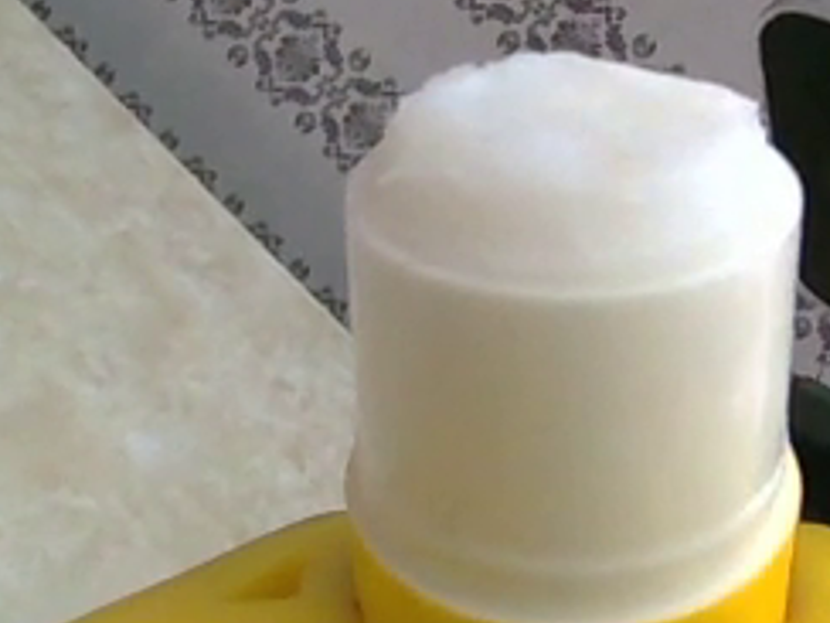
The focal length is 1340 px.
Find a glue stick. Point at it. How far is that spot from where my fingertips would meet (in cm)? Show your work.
Where the fingertips would meet: pixel (570, 602), depth ~ 9.4 cm
Glue stick: pixel (569, 222), depth ~ 6.1 cm
Forward = object depth - fingertip depth = 6.1 - 9.4 = -3.3 cm
Right of the fingertips ~ 0.0 cm
Down from the fingertips ~ -2.9 cm
Distance = sqrt(forward**2 + right**2 + down**2) = sqrt((-3.3)**2 + 0.0**2 + (-2.9)**2) = 4.4 cm
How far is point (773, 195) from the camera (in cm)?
6.6
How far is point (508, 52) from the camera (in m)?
0.79
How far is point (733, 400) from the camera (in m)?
0.07
